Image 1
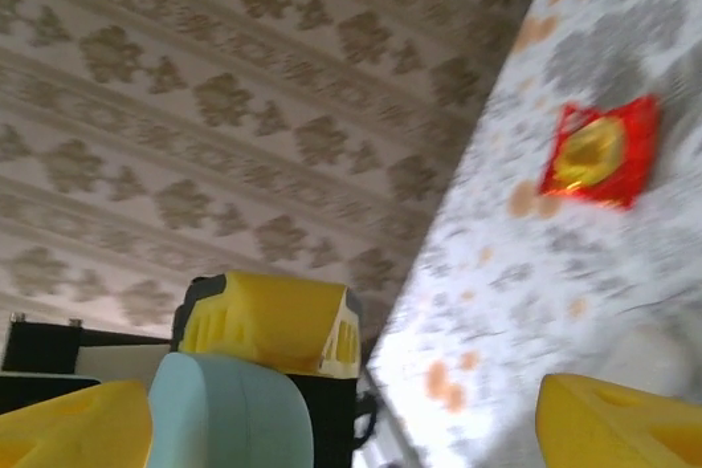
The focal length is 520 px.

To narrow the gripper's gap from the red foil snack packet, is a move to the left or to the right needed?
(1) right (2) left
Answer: 1
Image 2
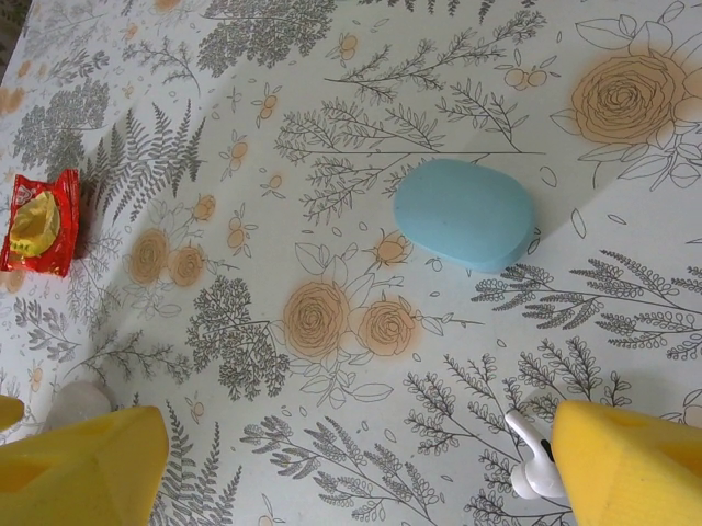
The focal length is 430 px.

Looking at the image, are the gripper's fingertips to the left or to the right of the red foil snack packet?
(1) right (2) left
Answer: 1
